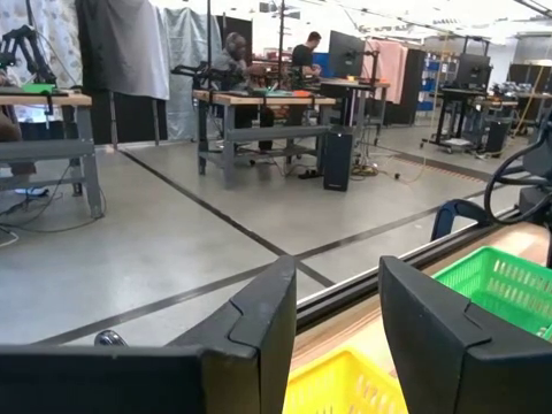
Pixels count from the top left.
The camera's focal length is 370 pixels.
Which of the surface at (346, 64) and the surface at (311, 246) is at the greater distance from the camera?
Between the surface at (346, 64) and the surface at (311, 246), the object deeper in the scene is the surface at (346, 64).
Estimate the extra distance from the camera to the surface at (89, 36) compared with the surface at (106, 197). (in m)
Compared with the surface at (106, 197), the surface at (89, 36) is farther from the lens by 1.01 meters.
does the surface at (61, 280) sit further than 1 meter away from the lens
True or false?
True.
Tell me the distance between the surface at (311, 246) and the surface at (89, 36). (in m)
In the real scene, the surface at (311, 246) and the surface at (89, 36) are separated by 3.59 meters, point to point.
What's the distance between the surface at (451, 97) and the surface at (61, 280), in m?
A string stretched from the surface at (451, 97) to the surface at (61, 280) would measure 5.24 meters.
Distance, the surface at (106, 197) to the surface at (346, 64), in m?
The segment joining the surface at (106, 197) and the surface at (346, 64) has a length of 3.06 meters.
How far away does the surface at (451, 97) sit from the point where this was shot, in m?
Looking through the camera, the surface at (451, 97) is about 5.21 meters away.
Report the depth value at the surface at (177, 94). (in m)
The surface at (177, 94) is at a depth of 5.31 meters.
